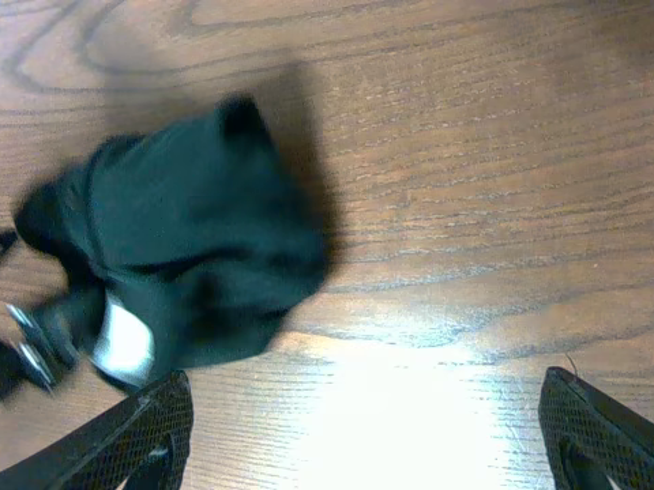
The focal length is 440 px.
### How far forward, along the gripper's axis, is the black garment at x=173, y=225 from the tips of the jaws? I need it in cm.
17.3 centimetres

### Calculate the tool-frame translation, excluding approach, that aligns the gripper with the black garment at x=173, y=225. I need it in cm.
11.5 centimetres to the left, then 2.9 centimetres down

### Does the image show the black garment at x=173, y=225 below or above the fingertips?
above

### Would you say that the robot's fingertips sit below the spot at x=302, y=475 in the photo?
no

